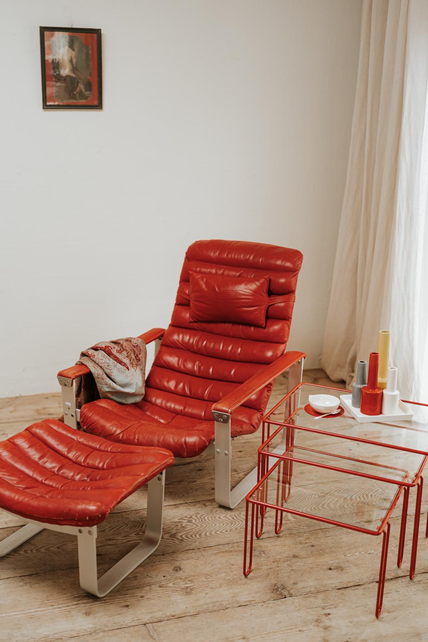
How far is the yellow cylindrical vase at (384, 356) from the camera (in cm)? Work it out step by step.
Opposite edges: (384, 330), (381, 389)
True size ≈ 20.6 cm
Apparent size = √((384 − 381)² + (389 − 330)²) = 59 px
Focal length ≈ 610 px
Distance from the camera = focal length × true size ÷ apparent size = 610 × 20.6 ÷ 59 = 213.0 cm
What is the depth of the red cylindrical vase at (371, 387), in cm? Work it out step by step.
Opposite edges: (374, 352), (370, 416)
True size ≈ 22.6 cm
Apparent size = √((374 − 370)² + (416 − 352)²) = 64 px
Distance from the camera = focal length × true size ÷ apparent size = 610 × 22.6 ÷ 64 = 215.4 cm
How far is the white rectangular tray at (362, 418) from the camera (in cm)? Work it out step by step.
Opposite edges: (340, 405), (414, 413)
True size ≈ 26.2 cm
Apparent size = √((414 − 340)² + (413 − 405)²) = 74 px
Distance from the camera = focal length × true size ÷ apparent size = 610 × 26.2 ÷ 74 = 216.0 cm
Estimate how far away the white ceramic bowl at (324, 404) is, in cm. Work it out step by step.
Opposite edges: (308, 402), (340, 402)
True size ≈ 11.6 cm
Apparent size = 340 − 308 = 32 px
Distance from the camera = focal length × true size ÷ apparent size = 610 × 11.6 ÷ 32 = 221.1 cm
